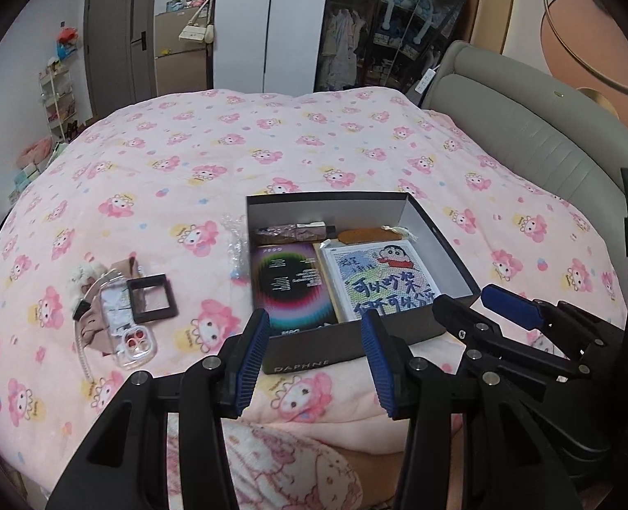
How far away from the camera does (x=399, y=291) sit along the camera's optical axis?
363mm

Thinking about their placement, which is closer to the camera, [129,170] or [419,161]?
[129,170]

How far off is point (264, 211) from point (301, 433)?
32.6 cm

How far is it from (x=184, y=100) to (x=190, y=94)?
2.45 inches

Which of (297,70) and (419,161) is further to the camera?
(297,70)

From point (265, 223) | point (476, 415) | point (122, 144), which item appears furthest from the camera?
point (122, 144)

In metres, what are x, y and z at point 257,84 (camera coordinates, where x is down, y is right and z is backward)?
(-1.294, -0.429, -1.560)

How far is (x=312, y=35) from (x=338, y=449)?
2.108m

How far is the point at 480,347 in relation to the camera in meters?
0.092

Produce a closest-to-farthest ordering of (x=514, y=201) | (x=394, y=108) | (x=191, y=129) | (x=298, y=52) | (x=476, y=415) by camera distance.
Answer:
1. (x=476, y=415)
2. (x=514, y=201)
3. (x=191, y=129)
4. (x=394, y=108)
5. (x=298, y=52)

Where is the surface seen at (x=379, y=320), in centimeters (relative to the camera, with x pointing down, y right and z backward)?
(2.9, 2.9, -10.8)

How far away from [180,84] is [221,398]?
87.14 inches

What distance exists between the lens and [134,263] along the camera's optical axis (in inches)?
13.96

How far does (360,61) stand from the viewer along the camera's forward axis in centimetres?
152.7

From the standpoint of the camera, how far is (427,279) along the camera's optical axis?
38.4cm

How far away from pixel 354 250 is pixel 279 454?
32.1cm

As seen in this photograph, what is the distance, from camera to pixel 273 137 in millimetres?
717

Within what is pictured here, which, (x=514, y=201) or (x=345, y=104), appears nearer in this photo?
(x=514, y=201)

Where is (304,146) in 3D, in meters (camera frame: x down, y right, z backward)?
(-0.321, -0.027, -0.698)

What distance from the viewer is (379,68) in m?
1.605

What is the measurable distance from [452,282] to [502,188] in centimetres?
42.2

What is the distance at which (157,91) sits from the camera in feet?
4.714

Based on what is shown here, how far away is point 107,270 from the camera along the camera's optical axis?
336mm
